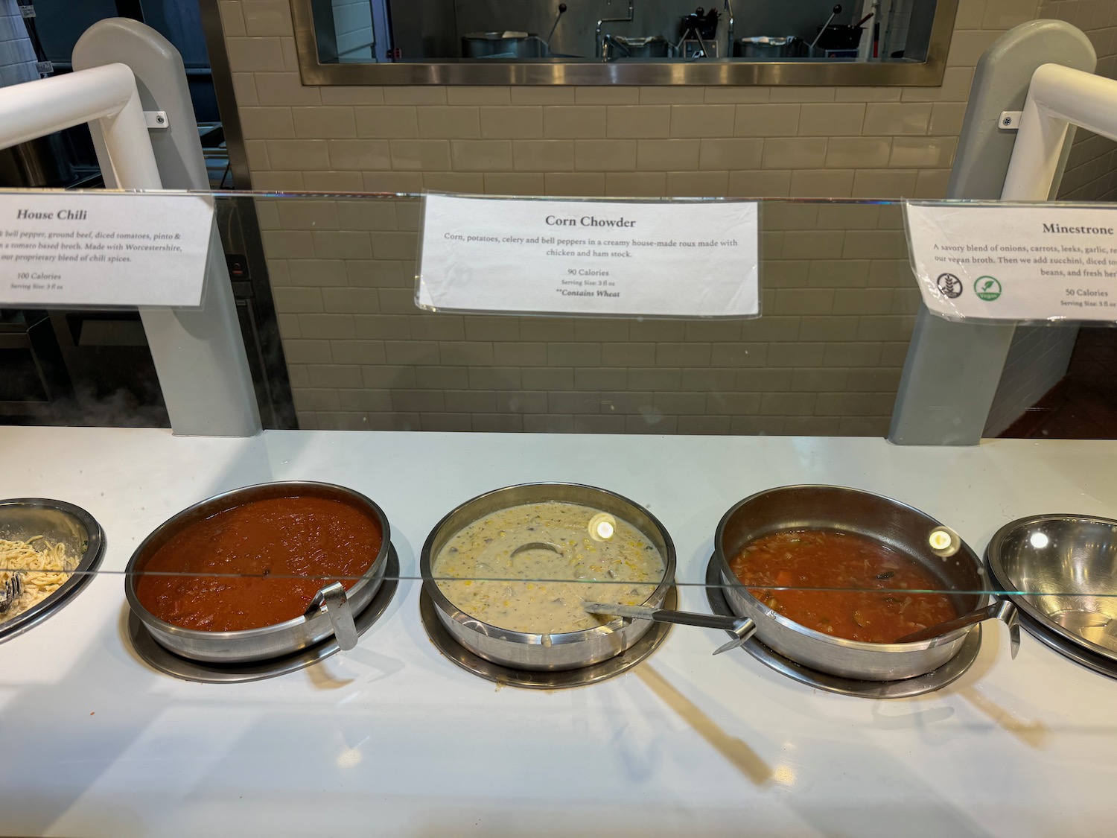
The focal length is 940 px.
<question>Can you tell if the round stainless steel bowl at <864, 523> is more than 260 cm away from the camera?</question>
<answer>no</answer>
<question>Work out how far the drip tray at <835, 679> is from the camera's viewpoint. A rough figure will do.</question>
<answer>approx. 102 cm</answer>
<question>The drip tray at <835, 679> and the round stainless steel bowl at <864, 523>: distance? A rough figure will do.</question>
<answer>approx. 17 cm</answer>
<question>What's the spatial distance between the metal ladle at <683, 620> and pixel <650, 381>? A rough figure will do.</question>
<answer>approx. 27 cm</answer>
